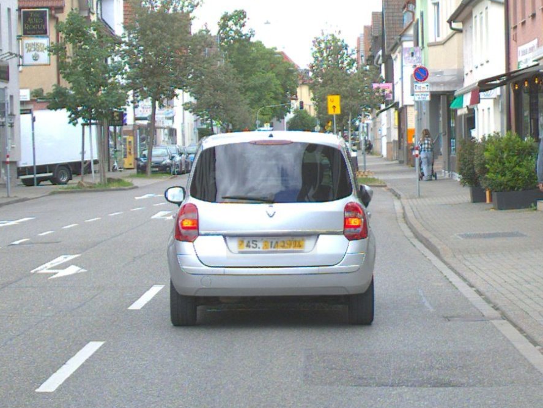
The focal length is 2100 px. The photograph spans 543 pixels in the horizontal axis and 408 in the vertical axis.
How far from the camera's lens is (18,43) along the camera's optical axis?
7342cm

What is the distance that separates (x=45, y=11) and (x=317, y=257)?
207 ft

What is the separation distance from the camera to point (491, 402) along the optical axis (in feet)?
41.4

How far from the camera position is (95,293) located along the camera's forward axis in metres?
21.6

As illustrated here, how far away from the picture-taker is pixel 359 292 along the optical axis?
633 inches

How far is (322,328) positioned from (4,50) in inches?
2137

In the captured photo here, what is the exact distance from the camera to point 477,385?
13506mm

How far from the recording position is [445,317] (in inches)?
727

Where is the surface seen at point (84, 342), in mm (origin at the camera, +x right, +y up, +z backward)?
(-1456, -1070, -16383)

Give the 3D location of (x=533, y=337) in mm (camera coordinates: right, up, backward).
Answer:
(2054, -1040, -16420)

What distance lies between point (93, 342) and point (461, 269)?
9390 mm

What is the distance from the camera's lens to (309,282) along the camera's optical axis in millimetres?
15947

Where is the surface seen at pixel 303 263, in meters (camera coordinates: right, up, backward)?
(0.24, -0.45, -15.96)

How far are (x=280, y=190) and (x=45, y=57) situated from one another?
206 ft

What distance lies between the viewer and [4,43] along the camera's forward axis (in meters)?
70.4

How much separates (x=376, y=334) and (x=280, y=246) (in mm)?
1111

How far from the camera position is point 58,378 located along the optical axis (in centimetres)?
1388
